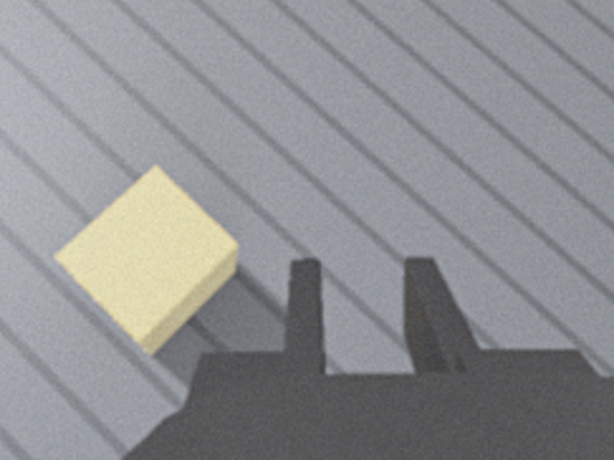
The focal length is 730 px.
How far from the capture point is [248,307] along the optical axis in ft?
0.948

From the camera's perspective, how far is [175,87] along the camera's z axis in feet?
1.013

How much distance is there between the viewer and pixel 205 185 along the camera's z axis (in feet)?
0.982

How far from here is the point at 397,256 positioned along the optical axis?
302mm

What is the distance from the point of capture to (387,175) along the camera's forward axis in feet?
1.019

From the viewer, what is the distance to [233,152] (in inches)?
11.99

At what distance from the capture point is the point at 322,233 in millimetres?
300

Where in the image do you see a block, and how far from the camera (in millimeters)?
(152, 259), 243 millimeters

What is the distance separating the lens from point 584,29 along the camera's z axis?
1.121ft
